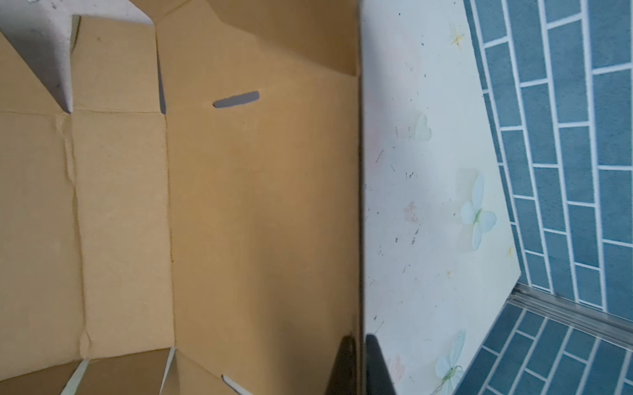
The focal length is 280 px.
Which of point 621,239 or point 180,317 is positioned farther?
point 621,239

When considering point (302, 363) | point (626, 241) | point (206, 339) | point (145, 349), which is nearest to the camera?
point (302, 363)

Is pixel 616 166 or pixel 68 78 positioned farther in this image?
pixel 616 166

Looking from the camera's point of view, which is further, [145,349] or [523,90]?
[523,90]

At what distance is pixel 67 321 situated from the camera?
7.62 inches

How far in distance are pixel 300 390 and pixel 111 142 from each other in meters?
0.178

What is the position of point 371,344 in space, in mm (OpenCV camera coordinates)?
(18, 43, 88)

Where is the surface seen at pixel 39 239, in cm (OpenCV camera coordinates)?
(-15.5, 2.2, 18.6)

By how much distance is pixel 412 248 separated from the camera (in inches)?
14.20

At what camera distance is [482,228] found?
0.445 metres

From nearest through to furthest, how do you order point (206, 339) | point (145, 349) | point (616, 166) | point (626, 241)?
point (206, 339) < point (145, 349) < point (616, 166) < point (626, 241)

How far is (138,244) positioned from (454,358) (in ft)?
1.526

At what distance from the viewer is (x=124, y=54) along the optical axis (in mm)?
194

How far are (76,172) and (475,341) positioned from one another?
565 mm

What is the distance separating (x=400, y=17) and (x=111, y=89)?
285 millimetres

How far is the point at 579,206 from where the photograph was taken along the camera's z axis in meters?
0.387

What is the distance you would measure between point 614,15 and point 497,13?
0.411 feet

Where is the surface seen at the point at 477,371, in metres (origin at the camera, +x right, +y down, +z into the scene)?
(0.315, 0.318, 0.519)

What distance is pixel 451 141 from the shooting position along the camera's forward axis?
38.1 centimetres

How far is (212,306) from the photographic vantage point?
183 millimetres

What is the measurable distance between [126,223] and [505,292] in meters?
0.603

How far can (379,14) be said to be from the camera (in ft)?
0.973

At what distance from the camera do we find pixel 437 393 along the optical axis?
0.425 meters
